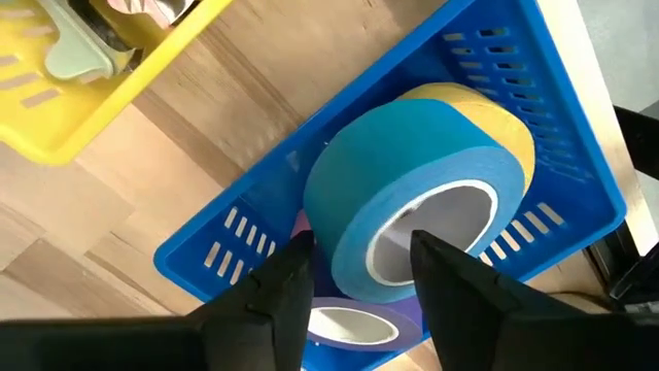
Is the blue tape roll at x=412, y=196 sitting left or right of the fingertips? Right, that's it.
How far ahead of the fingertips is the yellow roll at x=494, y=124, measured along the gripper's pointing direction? About 22 mm.
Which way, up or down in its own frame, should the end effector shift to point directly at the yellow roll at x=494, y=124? You'd move up.
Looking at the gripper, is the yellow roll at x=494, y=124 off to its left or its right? Right, as far as I can tell.
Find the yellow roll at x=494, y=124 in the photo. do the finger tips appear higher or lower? The finger tips are lower in the photo.
